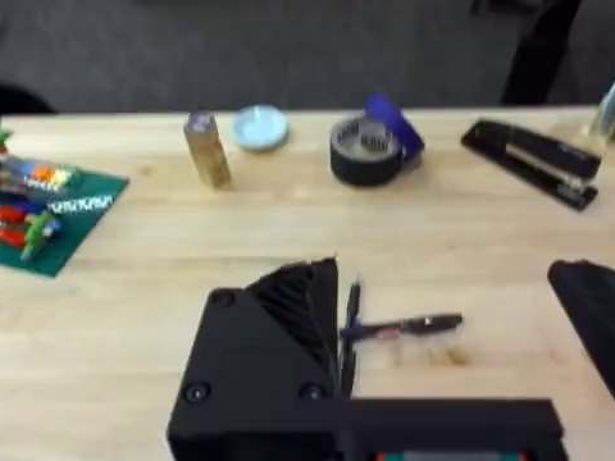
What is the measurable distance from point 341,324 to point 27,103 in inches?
55.34

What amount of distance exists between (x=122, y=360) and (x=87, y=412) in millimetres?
53

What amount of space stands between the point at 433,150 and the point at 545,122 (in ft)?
0.59

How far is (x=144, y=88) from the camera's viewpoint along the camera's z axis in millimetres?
2399

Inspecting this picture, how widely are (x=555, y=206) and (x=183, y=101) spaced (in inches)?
81.24

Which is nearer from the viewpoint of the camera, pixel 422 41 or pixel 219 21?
pixel 422 41

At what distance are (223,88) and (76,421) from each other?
7.014 ft

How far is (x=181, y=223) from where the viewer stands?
575 mm

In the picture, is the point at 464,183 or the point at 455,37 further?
the point at 455,37

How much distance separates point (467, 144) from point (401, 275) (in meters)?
0.24

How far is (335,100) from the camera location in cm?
226.3

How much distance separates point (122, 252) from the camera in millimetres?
550

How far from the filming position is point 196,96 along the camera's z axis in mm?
2333

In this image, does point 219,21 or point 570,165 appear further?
point 219,21

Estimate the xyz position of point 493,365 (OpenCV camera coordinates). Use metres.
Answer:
(0.178, 0.129, 0.434)

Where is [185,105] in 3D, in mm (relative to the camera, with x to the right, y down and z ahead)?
(-583, -599, 2292)

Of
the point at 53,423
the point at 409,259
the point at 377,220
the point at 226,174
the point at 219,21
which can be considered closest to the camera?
the point at 53,423

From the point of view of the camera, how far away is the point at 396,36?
2.59m

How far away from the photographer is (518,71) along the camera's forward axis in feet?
4.98

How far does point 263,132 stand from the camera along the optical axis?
66.5 centimetres

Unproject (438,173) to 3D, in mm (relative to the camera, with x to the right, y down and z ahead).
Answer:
(173, -75, 604)

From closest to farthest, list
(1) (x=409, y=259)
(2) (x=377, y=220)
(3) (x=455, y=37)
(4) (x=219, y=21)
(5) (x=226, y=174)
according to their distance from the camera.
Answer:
(1) (x=409, y=259) < (2) (x=377, y=220) < (5) (x=226, y=174) < (3) (x=455, y=37) < (4) (x=219, y=21)

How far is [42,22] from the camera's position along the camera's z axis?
2.89m
